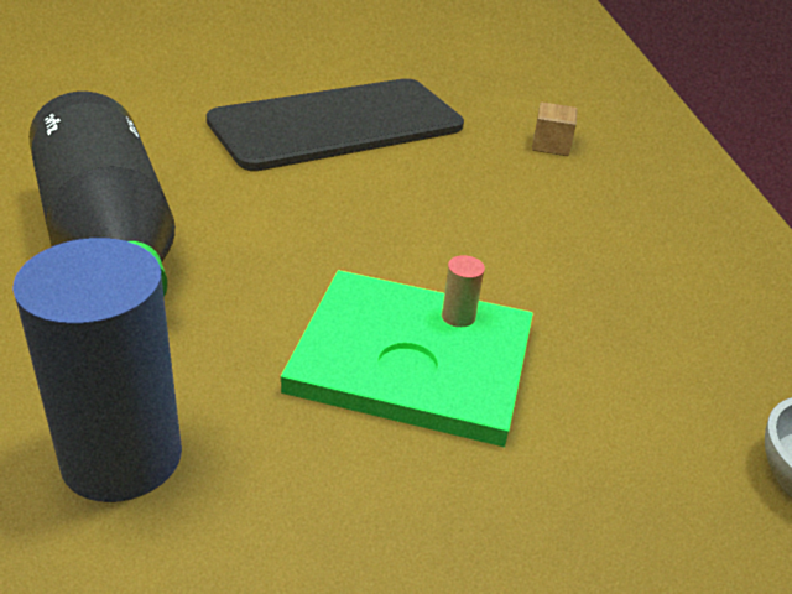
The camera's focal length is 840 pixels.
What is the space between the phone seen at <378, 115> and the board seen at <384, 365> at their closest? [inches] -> Roughly 5 in
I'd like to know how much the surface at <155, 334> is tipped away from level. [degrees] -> Roughly 90°
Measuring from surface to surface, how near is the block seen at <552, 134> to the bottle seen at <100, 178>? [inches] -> Roughly 9 in
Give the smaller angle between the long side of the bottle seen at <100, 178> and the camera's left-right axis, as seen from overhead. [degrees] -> Roughly 66°
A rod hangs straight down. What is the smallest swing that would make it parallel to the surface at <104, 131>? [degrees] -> Roughly 76°
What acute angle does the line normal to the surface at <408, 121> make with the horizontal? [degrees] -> Roughly 90°
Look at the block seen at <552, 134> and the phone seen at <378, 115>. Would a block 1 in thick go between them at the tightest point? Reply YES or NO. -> YES
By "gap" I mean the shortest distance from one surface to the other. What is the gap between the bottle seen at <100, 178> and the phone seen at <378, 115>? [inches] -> Roughly 2 in
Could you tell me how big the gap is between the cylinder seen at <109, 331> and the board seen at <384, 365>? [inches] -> Roughly 2 in
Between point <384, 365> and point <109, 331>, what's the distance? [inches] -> Roughly 5 in
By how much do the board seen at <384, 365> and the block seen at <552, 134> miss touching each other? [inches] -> Roughly 7 in
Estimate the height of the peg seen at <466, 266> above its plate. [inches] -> Roughly 1 in
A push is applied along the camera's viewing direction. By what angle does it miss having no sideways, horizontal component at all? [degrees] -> Roughly 52°
